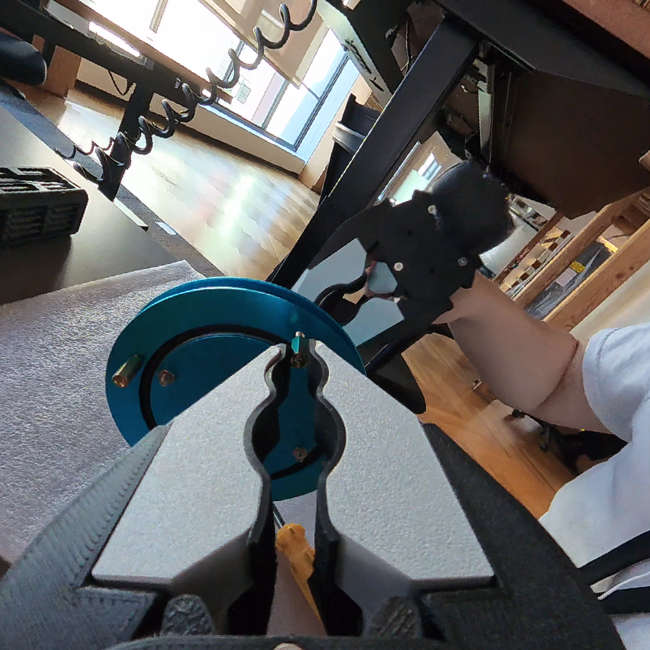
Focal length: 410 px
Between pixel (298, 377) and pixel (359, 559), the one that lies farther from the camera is pixel (298, 377).
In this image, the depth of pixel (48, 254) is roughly 30.6 centimetres.
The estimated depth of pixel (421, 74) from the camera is 69.3 centimetres.
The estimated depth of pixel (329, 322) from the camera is 16.9 centimetres.
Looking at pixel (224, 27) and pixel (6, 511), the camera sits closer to pixel (6, 511).
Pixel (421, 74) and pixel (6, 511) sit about 75.0 centimetres from each other.
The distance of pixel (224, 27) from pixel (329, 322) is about 542.6 centimetres.
